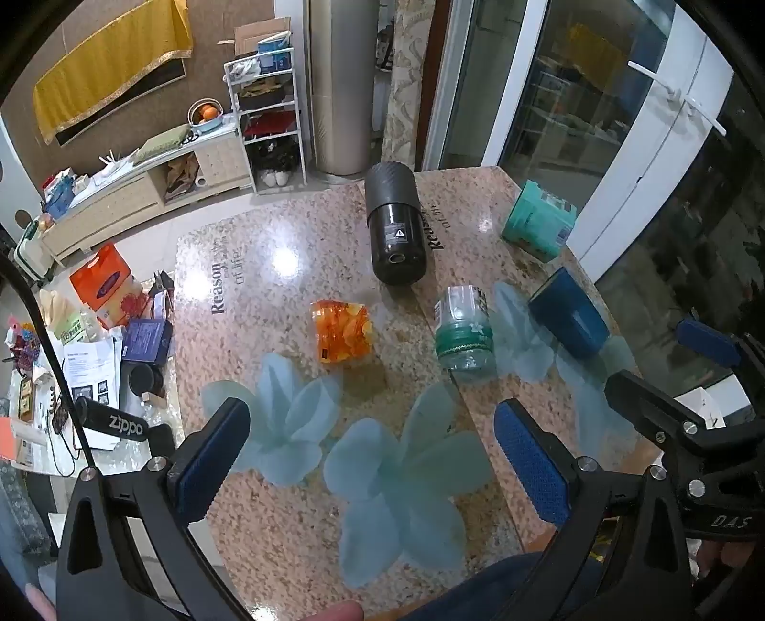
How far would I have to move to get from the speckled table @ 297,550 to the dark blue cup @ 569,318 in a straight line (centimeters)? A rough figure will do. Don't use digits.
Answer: Forty-two centimetres
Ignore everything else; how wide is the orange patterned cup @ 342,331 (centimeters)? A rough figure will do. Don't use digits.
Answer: Five centimetres
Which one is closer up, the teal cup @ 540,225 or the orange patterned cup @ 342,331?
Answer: The orange patterned cup
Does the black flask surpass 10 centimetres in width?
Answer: No
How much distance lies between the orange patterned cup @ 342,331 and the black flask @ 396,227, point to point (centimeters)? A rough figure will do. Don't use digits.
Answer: Fourteen centimetres
